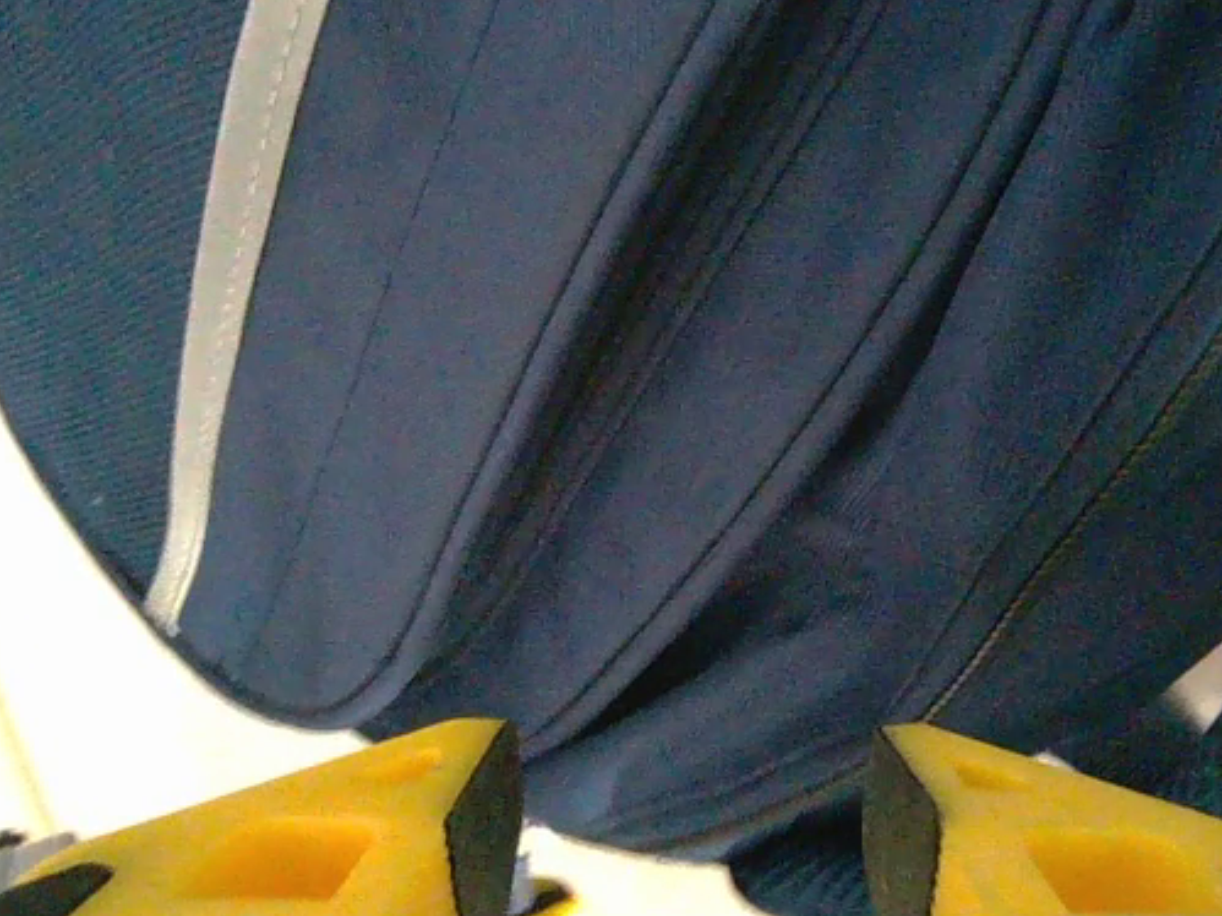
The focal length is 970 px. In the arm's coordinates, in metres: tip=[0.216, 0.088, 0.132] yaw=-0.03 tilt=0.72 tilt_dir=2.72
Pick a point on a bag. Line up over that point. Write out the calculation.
Bag: at (716, 307)
Where the gripper would land: (928, 606)
Offset right in the image ≈ -0.027 m
Offset up in the image ≈ 0.040 m
Image right, in the arm's axes = (cos(yaw), sin(yaw)) = (cos(-0.03), sin(-0.03)) = (1.000, -0.030)
Image up, in the arm's axes = (-sin(yaw), cos(yaw)) = (0.030, 1.000)
Move = offset right * image right + offset up * image up = -0.027 * (1.000, -0.030) + 0.040 * (0.030, 1.000) = (-0.026, 0.041) m
New position = tip + move = (0.216, 0.088) + (-0.026, 0.041) = (0.190, 0.129) m
Distance to move = sqrt((-0.026)^2 + 0.041^2) = 0.049 m
Lined up before the move (within 0.02 m)? 0.049 >= 0.02, so no
